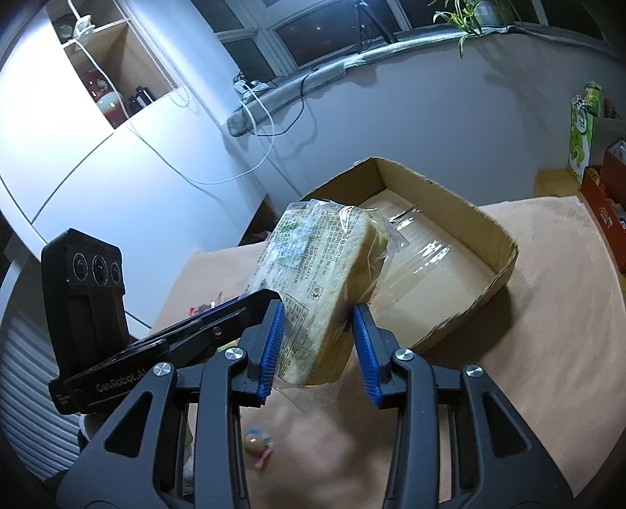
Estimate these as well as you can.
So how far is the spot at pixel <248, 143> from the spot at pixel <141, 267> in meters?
roughly 0.516m

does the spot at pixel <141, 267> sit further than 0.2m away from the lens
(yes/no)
yes

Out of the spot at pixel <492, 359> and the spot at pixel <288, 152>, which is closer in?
the spot at pixel <492, 359>

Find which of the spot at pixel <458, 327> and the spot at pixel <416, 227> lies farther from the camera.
the spot at pixel <416, 227>

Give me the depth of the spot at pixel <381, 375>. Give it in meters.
roughly 0.071m

